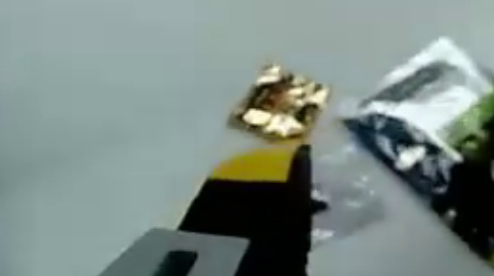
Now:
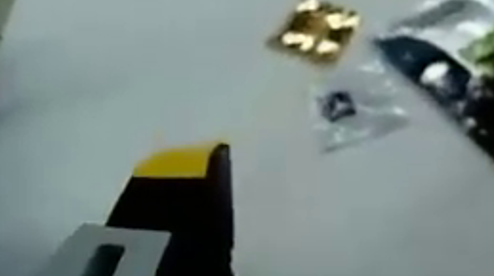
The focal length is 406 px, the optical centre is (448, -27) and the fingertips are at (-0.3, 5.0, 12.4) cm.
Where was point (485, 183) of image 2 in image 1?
out of view
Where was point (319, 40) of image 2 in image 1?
[284, 120]
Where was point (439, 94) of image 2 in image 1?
[417, 182]
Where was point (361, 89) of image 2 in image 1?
[332, 179]
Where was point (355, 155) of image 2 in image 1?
[330, 255]
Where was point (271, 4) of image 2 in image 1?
[234, 73]
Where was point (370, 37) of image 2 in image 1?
[339, 115]
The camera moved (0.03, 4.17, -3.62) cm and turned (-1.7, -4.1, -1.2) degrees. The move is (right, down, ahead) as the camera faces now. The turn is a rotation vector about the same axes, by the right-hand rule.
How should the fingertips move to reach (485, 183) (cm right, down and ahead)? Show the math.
In image 1: out of view, so can't triangulate
Estimated depth ≈ 21.8 cm
Right of the camera ≈ 2.2 cm
Down from the camera ≈ 12.5 cm
From the fingertips = (right, down, depth) − fingertips = (2.2, 12.5, 21.8) − (-0.3, 5.0, 12.4) = (2.5, 7.5, 9.4) cm
Is that point where the fingertips would close? no
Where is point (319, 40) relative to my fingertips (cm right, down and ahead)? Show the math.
In image 1: (284, 120)
Lens distortion: too large to triangulate
Estimated depth ≈ 30.9 cm
Right of the camera ≈ -10.3 cm
Down from the camera ≈ 5.4 cm
From the fingertips = (right, down, depth) − fingertips = (-10.3, 5.4, 30.9) − (-0.3, 5.0, 12.4) = (-10.0, 0.4, 18.5) cm
Is that point where the fingertips would close? no
